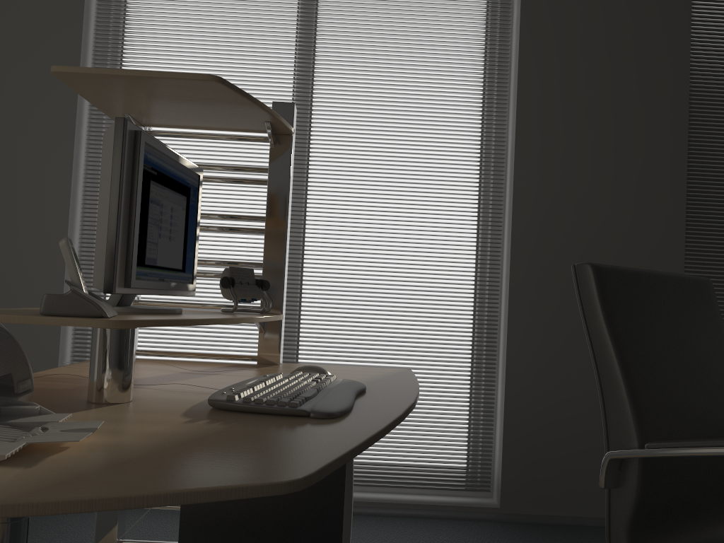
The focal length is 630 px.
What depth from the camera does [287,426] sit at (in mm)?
1039

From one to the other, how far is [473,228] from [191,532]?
71.2 inches

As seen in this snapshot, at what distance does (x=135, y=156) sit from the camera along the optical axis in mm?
1372

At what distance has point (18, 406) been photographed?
0.95 m

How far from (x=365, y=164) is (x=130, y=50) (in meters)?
1.23

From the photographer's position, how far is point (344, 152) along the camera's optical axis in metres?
3.05

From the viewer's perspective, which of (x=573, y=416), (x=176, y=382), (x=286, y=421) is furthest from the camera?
(x=573, y=416)

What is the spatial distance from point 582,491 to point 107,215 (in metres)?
2.40

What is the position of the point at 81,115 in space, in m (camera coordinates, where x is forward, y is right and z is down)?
(2.90, -1.30, -0.72)

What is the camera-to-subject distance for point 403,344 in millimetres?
3010

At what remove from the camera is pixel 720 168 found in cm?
296

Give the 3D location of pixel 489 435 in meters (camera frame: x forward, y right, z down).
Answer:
(2.96, 0.60, 0.77)

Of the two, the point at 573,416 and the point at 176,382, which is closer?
the point at 176,382

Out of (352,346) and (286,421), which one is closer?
(286,421)

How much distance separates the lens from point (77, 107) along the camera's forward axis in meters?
2.85

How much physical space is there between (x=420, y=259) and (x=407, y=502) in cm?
110

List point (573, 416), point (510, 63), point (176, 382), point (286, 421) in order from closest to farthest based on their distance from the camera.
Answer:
1. point (286, 421)
2. point (176, 382)
3. point (573, 416)
4. point (510, 63)

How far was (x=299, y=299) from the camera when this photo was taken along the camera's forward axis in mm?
3005

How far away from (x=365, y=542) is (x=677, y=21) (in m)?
2.70

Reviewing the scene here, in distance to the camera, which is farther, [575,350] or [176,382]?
[575,350]

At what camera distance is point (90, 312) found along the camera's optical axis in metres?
1.16

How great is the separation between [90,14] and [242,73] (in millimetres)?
737

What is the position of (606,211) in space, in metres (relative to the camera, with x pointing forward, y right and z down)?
(2.87, 1.12, -0.27)
